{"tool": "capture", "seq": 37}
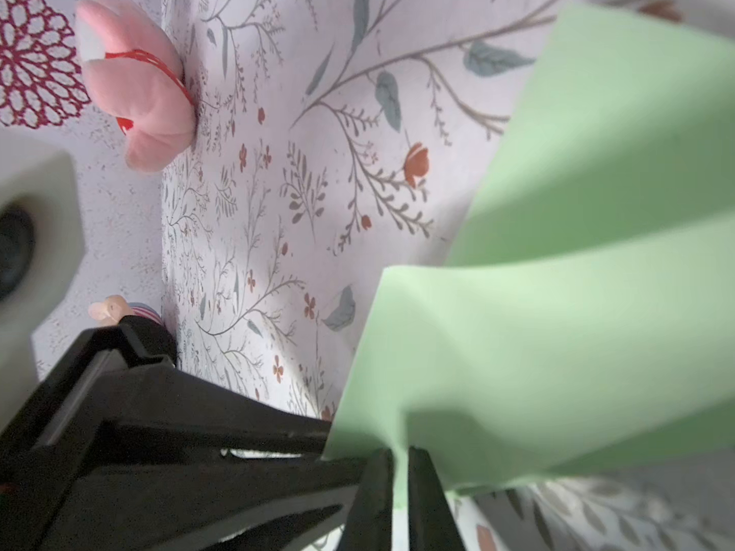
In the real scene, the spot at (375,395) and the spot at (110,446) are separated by 75 millimetres, point to point.
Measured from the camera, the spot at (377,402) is 112 millimetres away.
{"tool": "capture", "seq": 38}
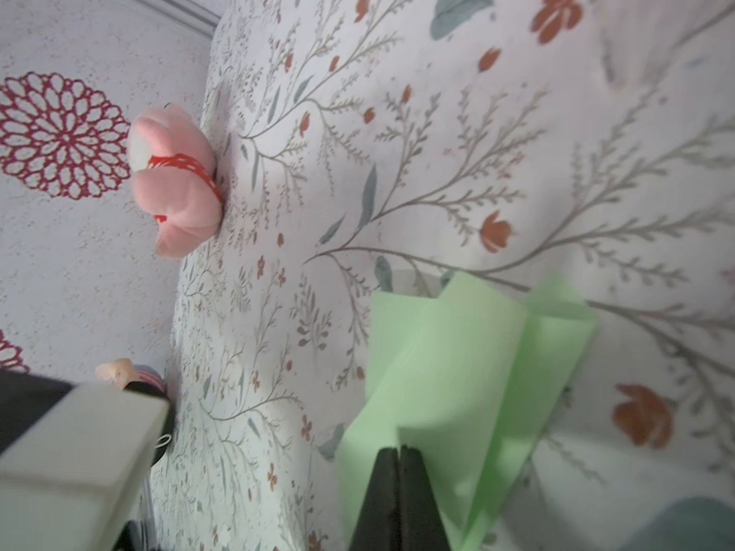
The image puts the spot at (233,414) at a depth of 287 millimetres.
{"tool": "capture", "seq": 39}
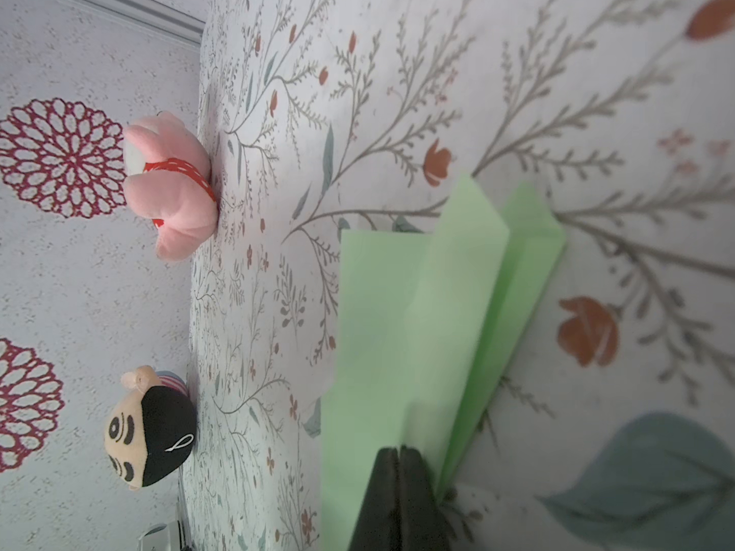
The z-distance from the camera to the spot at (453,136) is 87 millimetres.
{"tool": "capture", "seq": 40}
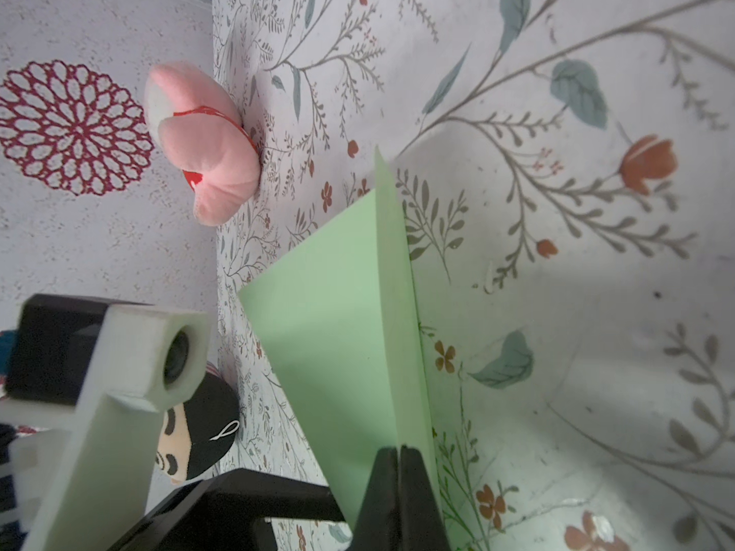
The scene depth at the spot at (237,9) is 402 millimetres.
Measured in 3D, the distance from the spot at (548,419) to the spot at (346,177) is 152 millimetres.
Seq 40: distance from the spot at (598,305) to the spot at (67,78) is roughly 693 millimetres
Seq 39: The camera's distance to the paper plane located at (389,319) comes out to 107 millimetres.
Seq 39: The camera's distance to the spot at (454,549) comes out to 84 millimetres.
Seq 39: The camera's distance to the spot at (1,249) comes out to 556 millimetres.
